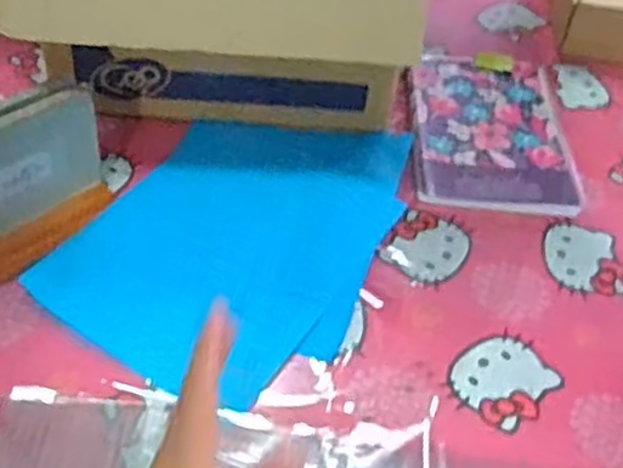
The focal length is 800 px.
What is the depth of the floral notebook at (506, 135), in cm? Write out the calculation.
Opposite edges: (412, 173), (578, 174)
Physical size: about 17.1 cm
Size in pixels = sqrt((578 - 412)^2 + (174 - 173)^2) = 166 px
Distance from the camera = focal length * physical size / size in pixels = 800 * 17.1 / 166 = 82.4 cm
